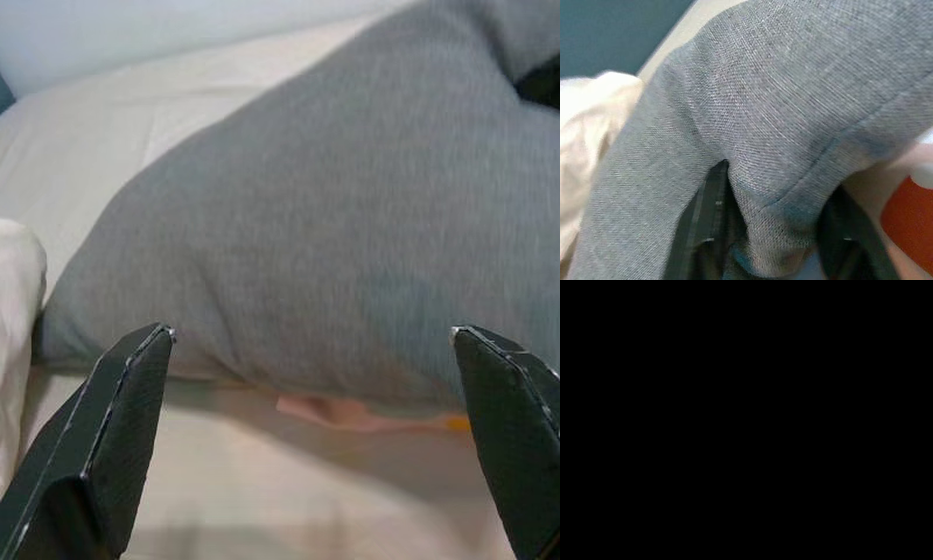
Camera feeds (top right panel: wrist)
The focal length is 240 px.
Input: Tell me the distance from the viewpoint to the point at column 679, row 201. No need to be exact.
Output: About 102 millimeters.
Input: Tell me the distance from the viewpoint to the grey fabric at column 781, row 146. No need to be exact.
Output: About 67 millimeters.
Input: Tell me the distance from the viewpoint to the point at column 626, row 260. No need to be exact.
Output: About 103 millimeters.
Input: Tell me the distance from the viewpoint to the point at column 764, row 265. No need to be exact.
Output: About 82 millimeters.
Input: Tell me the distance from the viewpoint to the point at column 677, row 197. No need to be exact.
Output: About 103 millimeters.
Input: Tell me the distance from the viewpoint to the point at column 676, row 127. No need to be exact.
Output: About 106 millimeters.
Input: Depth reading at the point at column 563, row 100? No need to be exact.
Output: 346 millimeters from the camera.
